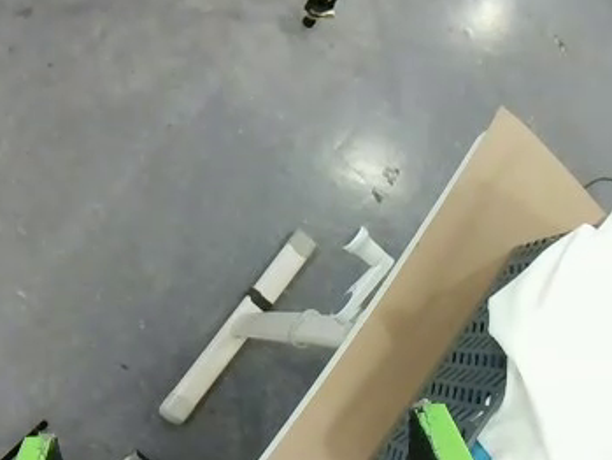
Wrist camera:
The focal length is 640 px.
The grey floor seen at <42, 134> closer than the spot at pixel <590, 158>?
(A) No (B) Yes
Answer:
(B) Yes
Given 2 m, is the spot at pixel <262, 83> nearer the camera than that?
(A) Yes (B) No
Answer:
(A) Yes
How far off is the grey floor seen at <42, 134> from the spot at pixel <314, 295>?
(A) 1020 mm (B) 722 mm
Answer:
(B) 722 mm
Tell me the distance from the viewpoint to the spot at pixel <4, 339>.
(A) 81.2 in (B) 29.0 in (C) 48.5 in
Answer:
(C) 48.5 in
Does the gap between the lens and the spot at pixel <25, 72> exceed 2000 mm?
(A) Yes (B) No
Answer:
(B) No
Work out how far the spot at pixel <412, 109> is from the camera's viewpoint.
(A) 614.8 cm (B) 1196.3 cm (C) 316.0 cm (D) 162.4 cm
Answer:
(D) 162.4 cm
